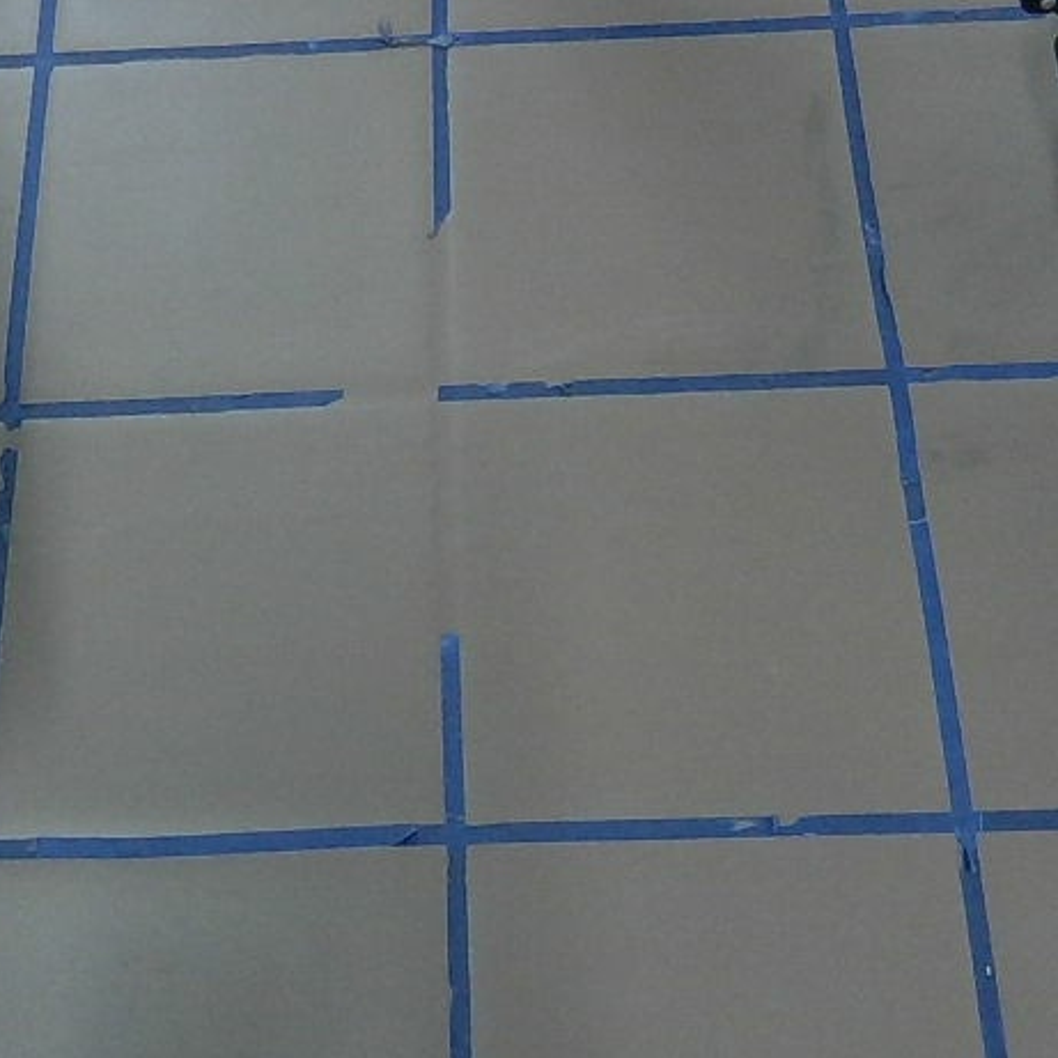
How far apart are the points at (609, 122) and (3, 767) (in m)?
0.498
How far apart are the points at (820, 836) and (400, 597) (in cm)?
23.8
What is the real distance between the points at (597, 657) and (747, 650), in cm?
7.5
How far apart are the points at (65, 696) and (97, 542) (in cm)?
8.5
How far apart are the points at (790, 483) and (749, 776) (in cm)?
15.9
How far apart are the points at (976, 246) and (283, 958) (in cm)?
53.8
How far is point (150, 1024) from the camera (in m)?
0.755
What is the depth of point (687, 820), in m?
0.783
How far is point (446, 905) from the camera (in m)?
0.770
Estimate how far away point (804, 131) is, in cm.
94.1
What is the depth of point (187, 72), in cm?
98.3
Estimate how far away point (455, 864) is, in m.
0.777
